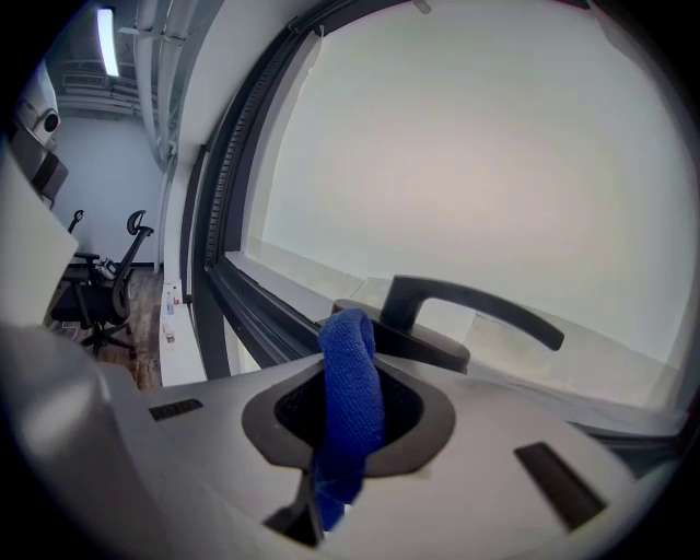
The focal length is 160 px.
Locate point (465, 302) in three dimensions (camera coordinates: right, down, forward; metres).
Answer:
(0.071, 0.018, 0.092)

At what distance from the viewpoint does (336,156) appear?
188mm

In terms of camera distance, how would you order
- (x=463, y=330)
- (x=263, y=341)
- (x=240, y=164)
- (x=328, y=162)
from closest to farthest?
(x=463, y=330) → (x=263, y=341) → (x=328, y=162) → (x=240, y=164)

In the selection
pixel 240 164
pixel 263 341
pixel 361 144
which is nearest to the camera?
pixel 263 341

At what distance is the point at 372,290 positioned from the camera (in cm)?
16.5

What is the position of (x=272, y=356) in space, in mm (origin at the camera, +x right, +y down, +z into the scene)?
(-72, 73, 129)

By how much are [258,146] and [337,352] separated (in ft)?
1.486

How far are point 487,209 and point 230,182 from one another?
1.441 feet

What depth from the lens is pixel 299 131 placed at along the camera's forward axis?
236mm

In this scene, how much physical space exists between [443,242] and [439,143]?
94 mm

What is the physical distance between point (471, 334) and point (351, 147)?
0.776 ft

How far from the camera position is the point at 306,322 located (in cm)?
14.4

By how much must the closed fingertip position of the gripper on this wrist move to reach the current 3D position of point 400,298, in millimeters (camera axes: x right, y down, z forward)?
(41, -36, 9)

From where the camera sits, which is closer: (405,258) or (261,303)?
(405,258)

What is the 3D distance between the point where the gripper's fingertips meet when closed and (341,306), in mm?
45

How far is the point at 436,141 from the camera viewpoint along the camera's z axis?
11.8 cm

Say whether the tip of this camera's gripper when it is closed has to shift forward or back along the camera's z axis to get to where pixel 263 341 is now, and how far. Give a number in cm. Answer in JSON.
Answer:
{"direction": "forward", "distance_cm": 3.5}

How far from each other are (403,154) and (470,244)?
0.353 ft

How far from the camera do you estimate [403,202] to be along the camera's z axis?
14.3cm

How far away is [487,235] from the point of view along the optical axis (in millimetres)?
105

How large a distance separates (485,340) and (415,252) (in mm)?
96

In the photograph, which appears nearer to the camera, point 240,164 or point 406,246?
point 406,246

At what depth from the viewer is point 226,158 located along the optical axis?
0.259m

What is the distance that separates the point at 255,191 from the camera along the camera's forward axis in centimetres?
32.0

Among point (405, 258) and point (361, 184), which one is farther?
point (361, 184)

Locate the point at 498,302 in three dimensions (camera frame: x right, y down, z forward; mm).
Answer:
(87, 17, 80)

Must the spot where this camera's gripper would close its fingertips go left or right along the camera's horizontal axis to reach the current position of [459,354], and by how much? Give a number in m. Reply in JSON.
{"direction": "right", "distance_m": 0.079}
